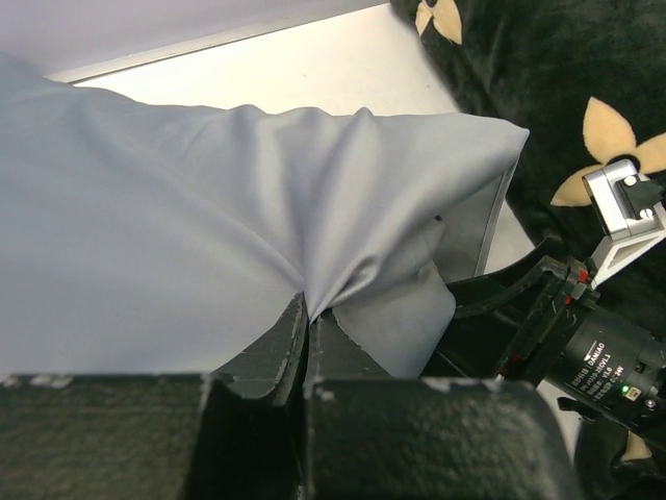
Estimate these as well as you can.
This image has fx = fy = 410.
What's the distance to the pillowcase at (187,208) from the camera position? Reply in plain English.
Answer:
The z-distance from the camera to the pillowcase at (187,208) is 10.5 in.
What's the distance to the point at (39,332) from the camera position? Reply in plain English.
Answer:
The z-distance from the camera to the point at (39,332) is 10.3 in.
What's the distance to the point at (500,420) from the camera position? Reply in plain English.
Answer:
The z-distance from the camera to the point at (500,420) is 1.2 in.
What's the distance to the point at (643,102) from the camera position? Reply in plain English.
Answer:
The z-distance from the camera to the point at (643,102) is 16.0 in.
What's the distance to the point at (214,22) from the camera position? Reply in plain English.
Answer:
The z-distance from the camera to the point at (214,22) is 23.9 in.
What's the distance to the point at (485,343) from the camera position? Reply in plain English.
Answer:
The z-distance from the camera to the point at (485,343) is 9.1 in.
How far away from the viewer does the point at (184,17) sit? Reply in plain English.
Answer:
Relative to the camera, the point at (184,17) sits at a depth of 23.0 in.
